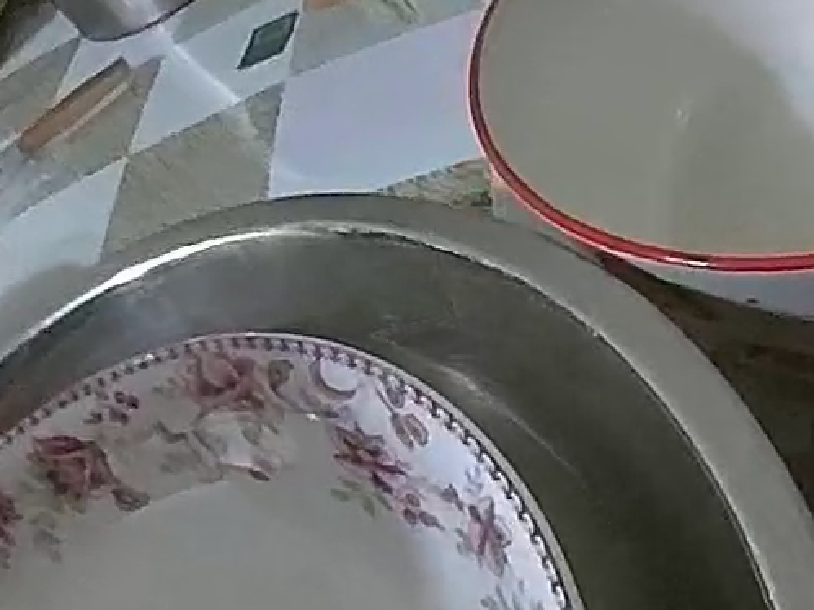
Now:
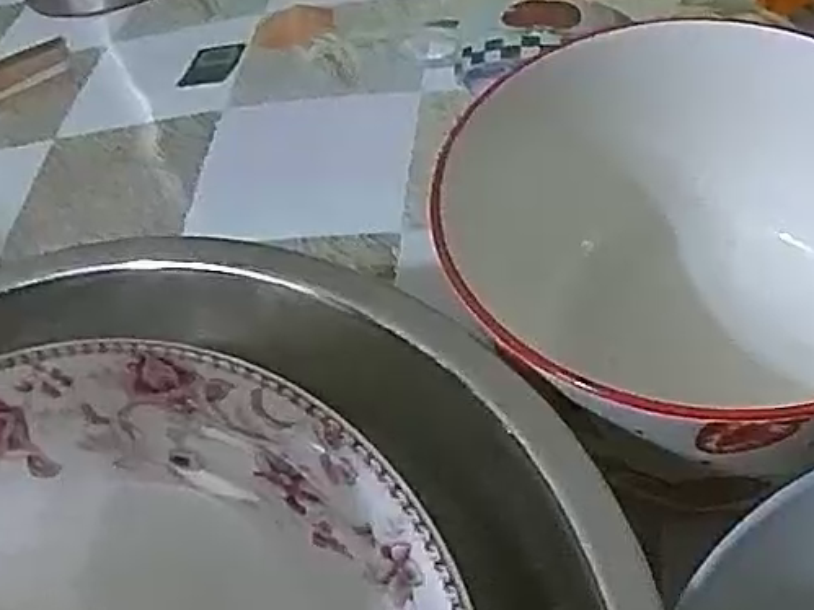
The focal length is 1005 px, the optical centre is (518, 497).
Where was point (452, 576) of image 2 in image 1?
[539, 525]
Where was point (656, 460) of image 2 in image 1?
[789, 332]
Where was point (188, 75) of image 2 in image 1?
[246, 57]
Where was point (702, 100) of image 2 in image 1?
out of view
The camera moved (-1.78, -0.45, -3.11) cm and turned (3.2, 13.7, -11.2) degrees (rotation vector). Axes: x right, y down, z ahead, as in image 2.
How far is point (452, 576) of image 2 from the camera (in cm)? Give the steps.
In image 1: (539, 525)
Lens distortion: small
Corrected for the turn = (539, 525) rotated by (-3.2, -13.7, 11.2) degrees = (285, 562)
Disparity in x = 285 - 452 = -167 px
Pixels from centre = 285 - 518 = -233 px
Depth = (focal length * move right - pixels from centre * move ahead) / disparity = (1005 * (-1.78) - (-233) * (-3.11)) / (-167) = (-1788.9 - 724.63) / (-167) = -2513.53 / (-167) = 15.1 cm
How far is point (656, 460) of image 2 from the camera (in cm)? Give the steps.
In image 1: (789, 332)
Lens distortion: too large to triangulate
Estimated depth ~ 18.3 cm
